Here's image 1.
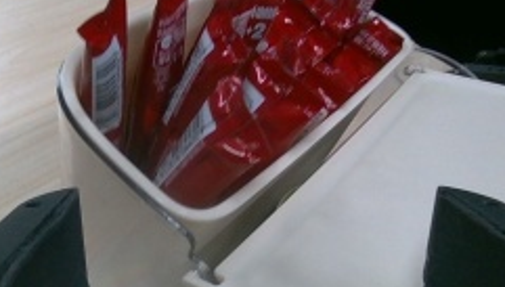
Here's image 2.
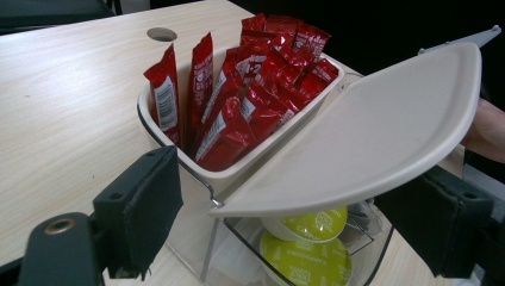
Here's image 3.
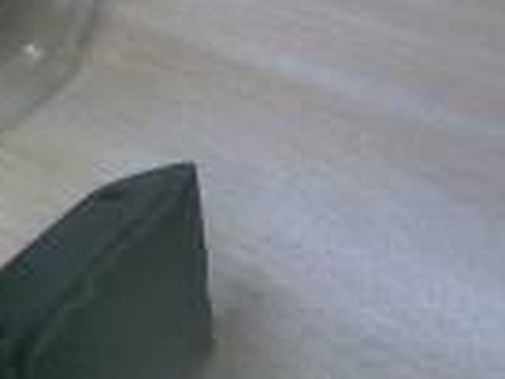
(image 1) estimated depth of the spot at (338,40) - 179 mm
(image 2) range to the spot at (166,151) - 89 mm
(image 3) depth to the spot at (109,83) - 130 mm
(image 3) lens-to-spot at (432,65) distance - 119 mm
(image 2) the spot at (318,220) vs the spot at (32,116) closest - the spot at (318,220)
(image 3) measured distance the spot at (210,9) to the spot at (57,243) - 64 mm
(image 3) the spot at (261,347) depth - 106 mm
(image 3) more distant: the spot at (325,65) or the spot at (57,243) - the spot at (325,65)
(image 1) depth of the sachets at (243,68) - 138 mm
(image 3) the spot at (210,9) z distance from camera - 133 mm
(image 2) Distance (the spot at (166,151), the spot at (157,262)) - 158 mm
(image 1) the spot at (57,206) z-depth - 82 mm
